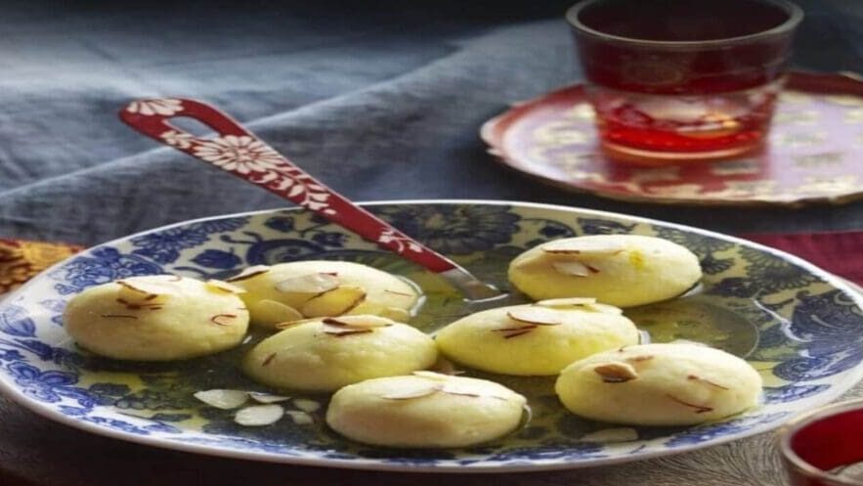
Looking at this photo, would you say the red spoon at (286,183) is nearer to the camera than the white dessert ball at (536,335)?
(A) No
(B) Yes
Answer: A
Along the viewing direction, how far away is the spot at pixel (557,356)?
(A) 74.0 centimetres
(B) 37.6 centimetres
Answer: A
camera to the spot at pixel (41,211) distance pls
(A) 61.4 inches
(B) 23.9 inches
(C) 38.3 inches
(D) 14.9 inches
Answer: C
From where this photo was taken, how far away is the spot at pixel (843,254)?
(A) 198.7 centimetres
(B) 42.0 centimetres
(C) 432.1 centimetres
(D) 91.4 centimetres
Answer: D
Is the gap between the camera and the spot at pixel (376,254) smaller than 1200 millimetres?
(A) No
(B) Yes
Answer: B
